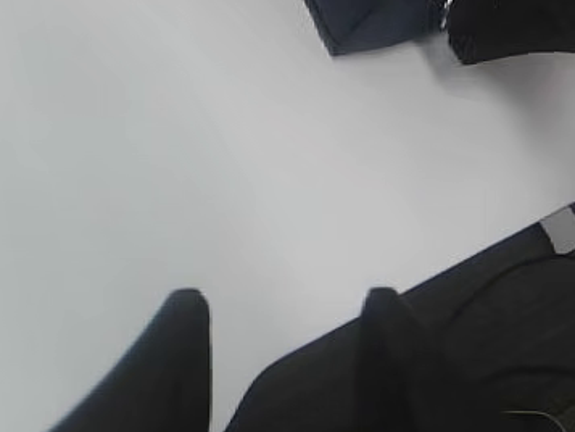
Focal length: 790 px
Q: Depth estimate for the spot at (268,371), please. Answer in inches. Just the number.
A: 19.1
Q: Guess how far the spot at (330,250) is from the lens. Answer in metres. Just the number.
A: 0.507
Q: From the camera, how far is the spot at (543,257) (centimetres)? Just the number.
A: 129.7
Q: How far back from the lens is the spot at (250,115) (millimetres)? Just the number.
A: 522
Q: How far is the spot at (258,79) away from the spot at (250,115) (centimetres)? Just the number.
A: 2.7
